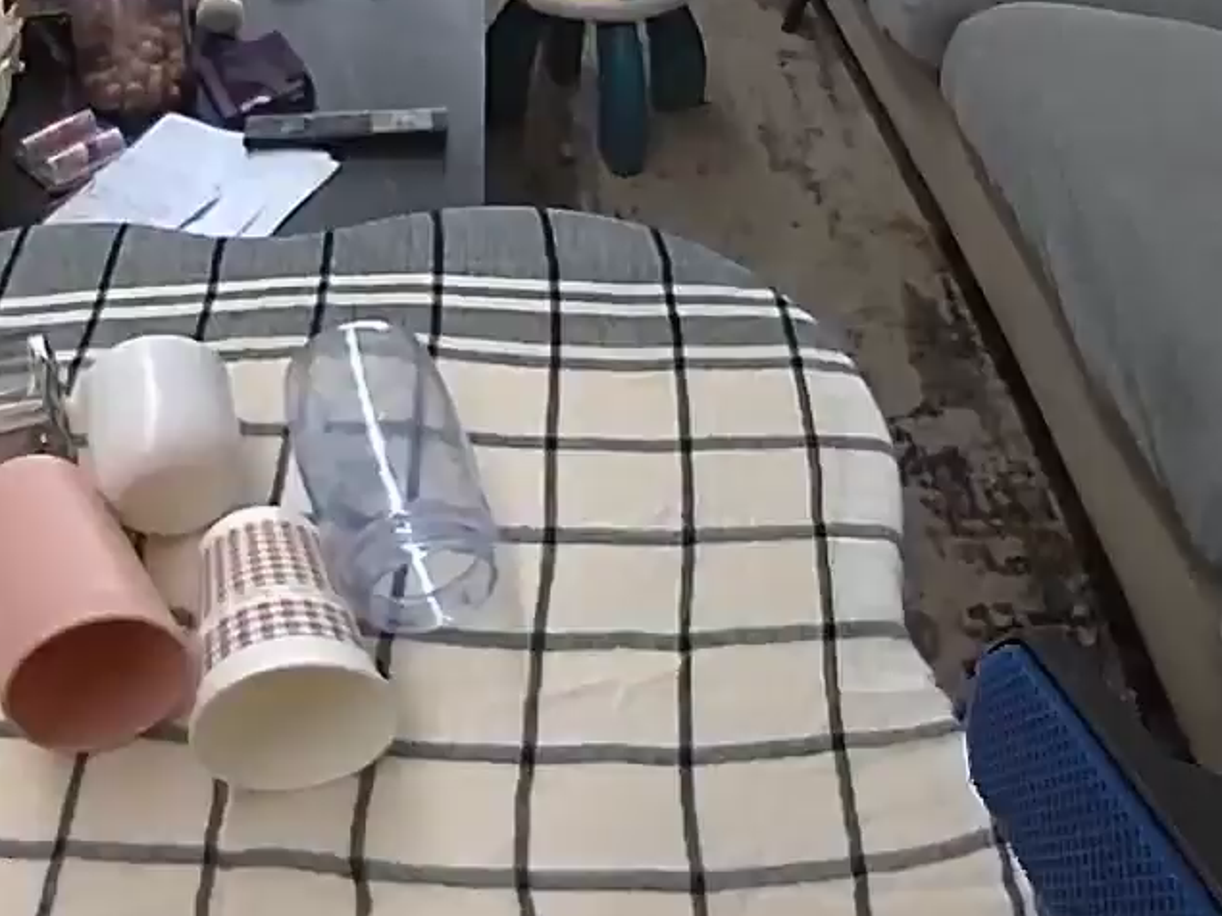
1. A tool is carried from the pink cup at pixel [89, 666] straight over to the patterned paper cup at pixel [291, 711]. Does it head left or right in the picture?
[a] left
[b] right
[b]
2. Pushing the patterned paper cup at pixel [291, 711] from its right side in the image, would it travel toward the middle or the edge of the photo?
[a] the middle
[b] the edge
[b]
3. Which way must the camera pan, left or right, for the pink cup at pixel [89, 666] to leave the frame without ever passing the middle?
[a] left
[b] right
[b]
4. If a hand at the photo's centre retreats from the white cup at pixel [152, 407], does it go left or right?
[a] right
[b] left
[a]
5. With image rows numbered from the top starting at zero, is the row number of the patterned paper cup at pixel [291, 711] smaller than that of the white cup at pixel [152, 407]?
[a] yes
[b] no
[b]
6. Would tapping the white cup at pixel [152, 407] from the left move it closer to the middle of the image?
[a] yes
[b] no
[a]
